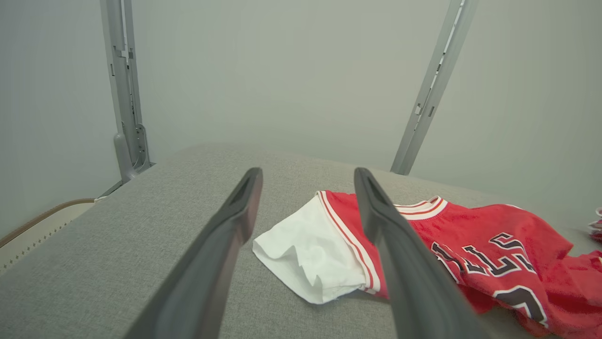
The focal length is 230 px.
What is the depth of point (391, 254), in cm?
6.9
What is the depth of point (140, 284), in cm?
22.0
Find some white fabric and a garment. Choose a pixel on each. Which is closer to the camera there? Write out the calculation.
White fabric: pixel (302, 248), depth ≈ 27.6 cm
Garment: pixel (500, 251), depth ≈ 24.8 cm
Depths: 24.8 < 27.6
Closer: garment
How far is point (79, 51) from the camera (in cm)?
54.9
